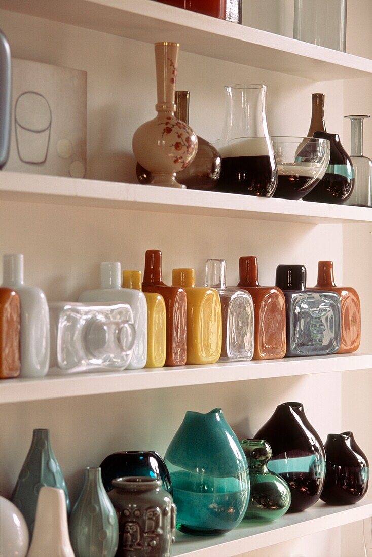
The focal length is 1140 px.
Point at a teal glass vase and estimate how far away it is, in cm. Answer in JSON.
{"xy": [208, 475], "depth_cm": 212.6}
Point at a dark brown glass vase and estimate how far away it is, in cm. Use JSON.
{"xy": [171, 307], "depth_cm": 209.5}
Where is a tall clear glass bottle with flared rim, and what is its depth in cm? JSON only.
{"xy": [247, 144], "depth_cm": 220.3}
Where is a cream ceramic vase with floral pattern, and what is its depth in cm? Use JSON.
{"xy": [165, 129], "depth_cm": 203.5}
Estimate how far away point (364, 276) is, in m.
2.925
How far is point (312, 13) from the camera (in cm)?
238.1
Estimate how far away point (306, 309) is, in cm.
233.1
